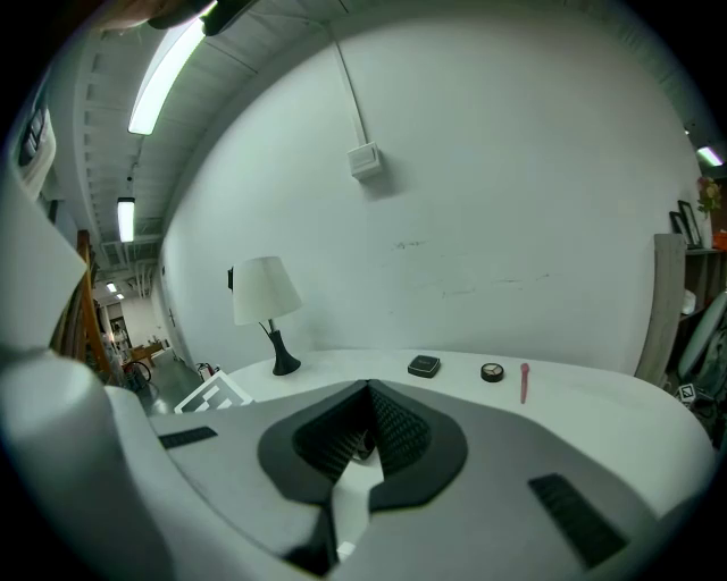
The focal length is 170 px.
<question>distance the surface at (350,336) and the surface at (452,251)
A rough figure will do.</question>
<answer>414 mm</answer>
<question>Need to know the nearer one: the surface at (227,346) or the surface at (422,211).</question>
<answer>The surface at (422,211)</answer>
<question>whats closer to the camera the surface at (452,251) or the surface at (350,336)</question>
<answer>The surface at (452,251)</answer>
<question>Quick one: depth of the surface at (403,304)? A rough figure will do.</question>
<answer>484 mm</answer>
<question>Find the distance between the surface at (403,304) and the surface at (422,211). A rough figure will do.</question>
<answer>261 mm</answer>
<question>Give an estimate of the distance between the surface at (298,385) and the surface at (370,353). A rough figure will do.</question>
<answer>236 mm</answer>
<question>As seen in the photo, which lies farther from the camera: the surface at (370,353) or the surface at (298,385)?</question>
<answer>The surface at (370,353)</answer>
